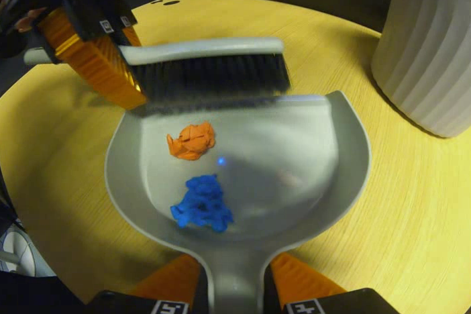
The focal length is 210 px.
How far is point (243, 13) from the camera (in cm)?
34.4
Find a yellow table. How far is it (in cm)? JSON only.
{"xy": [406, 230], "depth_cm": 12.4}
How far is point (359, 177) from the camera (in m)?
0.12
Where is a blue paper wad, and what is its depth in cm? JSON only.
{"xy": [204, 211], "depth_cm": 14.5}
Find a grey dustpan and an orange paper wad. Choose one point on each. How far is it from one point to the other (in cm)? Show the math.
Grey dustpan: at (274, 176), depth ≈ 15.7 cm
Orange paper wad: at (191, 141), depth ≈ 16.7 cm
Gap in the image plane ≈ 7.0 cm
Depth gap = 16.7 - 15.7 = 1.0 cm
Straight-line distance = √(gap in the image plane² + depth gap²) = √(7.0² + 1.0²) = 7.1 cm
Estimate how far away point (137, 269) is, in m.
0.13
